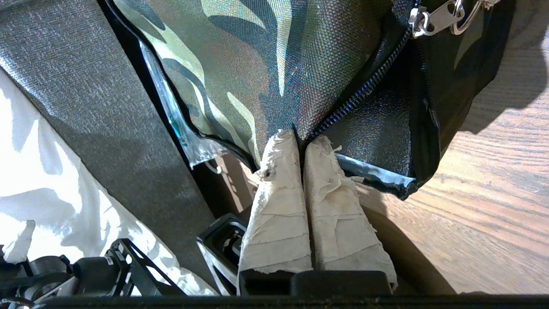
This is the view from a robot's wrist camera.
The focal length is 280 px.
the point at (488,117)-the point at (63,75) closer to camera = the point at (488,117)
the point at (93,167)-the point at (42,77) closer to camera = the point at (42,77)
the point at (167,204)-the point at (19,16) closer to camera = the point at (19,16)
